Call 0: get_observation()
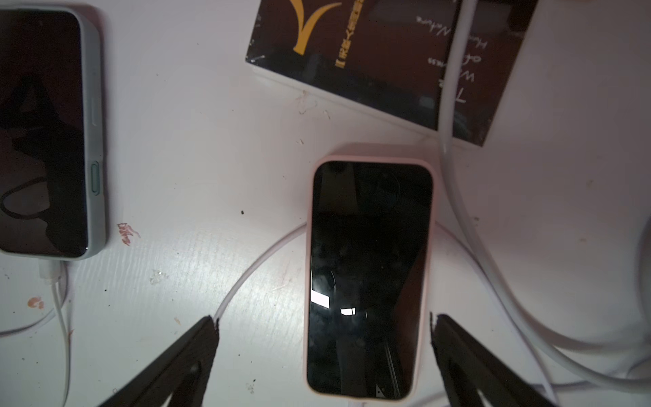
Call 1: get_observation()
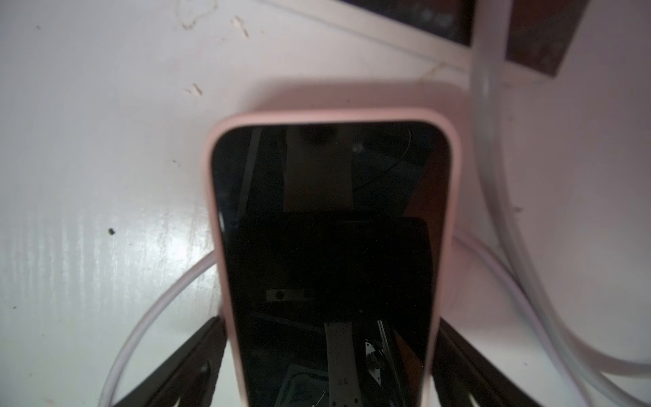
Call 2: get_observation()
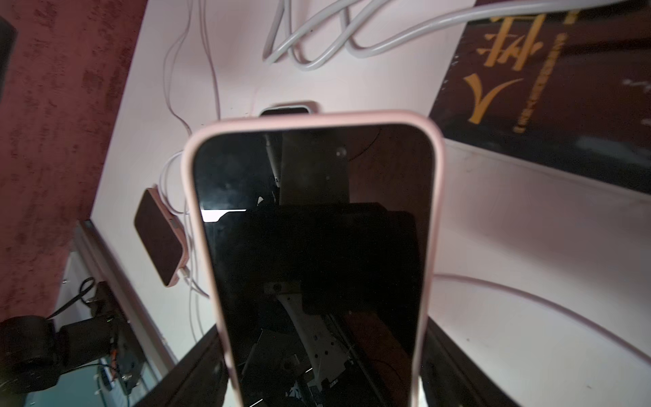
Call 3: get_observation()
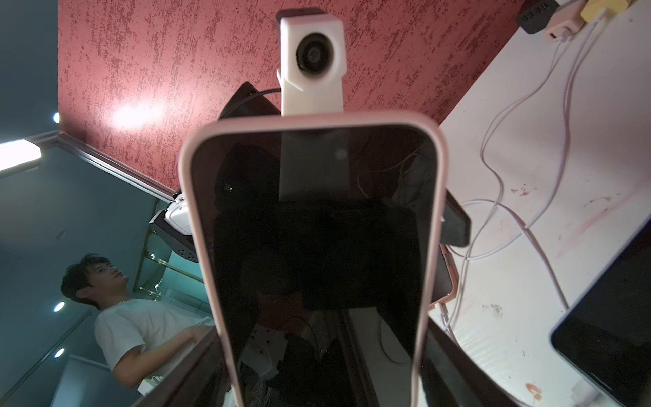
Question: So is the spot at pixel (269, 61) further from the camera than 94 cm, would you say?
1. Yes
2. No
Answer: 2

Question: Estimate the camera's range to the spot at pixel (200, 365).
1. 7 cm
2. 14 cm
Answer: 1

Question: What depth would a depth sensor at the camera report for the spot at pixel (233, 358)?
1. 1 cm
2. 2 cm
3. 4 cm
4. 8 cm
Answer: 4

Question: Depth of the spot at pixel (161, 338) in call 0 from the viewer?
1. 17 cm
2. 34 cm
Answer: 1

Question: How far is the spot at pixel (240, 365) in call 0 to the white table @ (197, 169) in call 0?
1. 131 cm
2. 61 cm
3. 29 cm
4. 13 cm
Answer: 4

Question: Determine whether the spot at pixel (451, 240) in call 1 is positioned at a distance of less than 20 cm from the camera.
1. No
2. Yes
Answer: 2

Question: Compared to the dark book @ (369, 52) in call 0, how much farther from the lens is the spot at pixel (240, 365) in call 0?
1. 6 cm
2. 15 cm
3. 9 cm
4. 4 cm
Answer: 4

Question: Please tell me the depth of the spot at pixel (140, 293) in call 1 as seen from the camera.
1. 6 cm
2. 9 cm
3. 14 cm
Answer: 2

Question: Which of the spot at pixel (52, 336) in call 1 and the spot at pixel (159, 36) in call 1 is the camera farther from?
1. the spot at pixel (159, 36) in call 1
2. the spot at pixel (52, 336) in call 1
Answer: 2

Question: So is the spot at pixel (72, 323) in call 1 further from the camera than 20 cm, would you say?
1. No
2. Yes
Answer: 1

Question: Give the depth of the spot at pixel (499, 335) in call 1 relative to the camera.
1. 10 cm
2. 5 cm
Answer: 1

